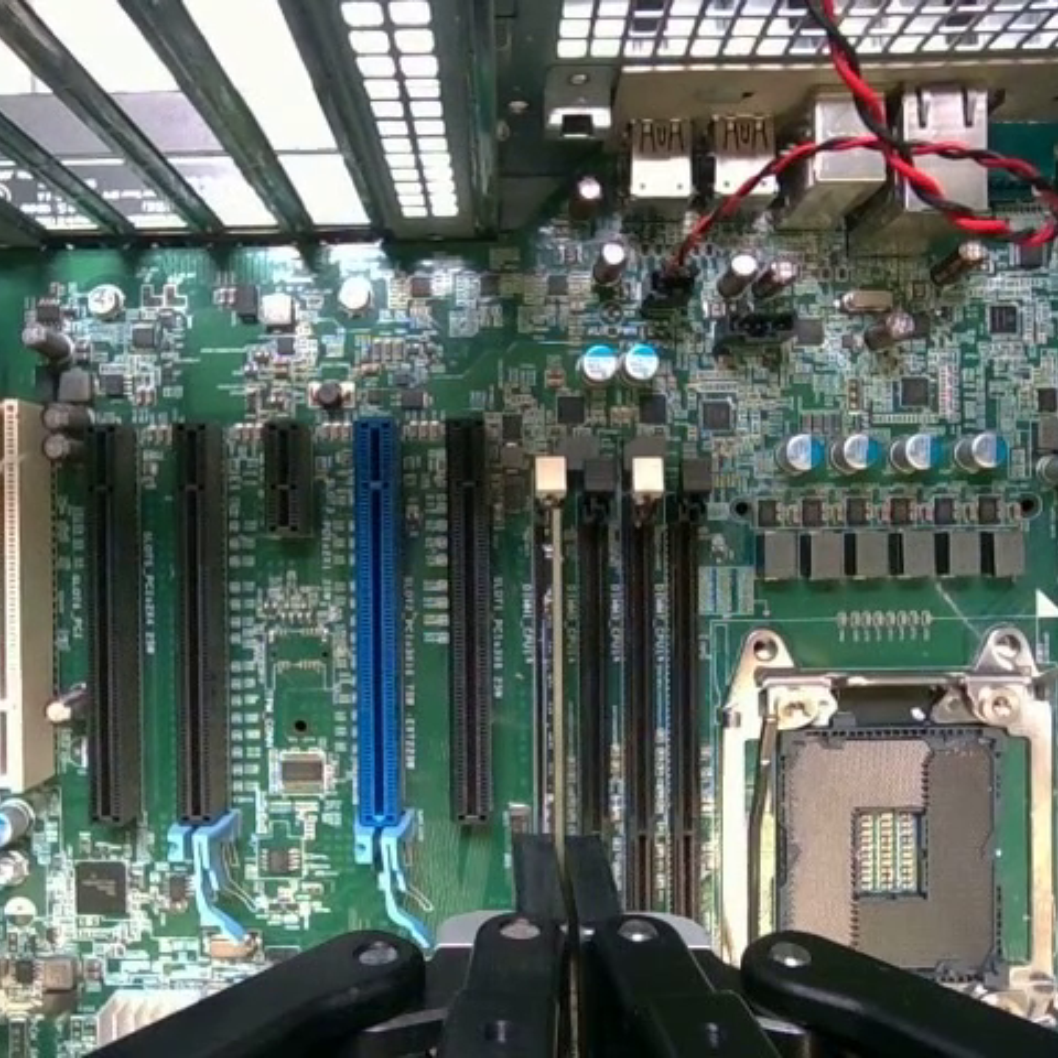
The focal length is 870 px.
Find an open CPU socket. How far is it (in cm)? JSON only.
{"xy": [887, 829], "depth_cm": 19.8}
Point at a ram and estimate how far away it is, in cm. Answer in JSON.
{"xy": [549, 660], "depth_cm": 20.0}
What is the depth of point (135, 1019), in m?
0.198
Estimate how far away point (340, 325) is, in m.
0.202
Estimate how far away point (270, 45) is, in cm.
12.5
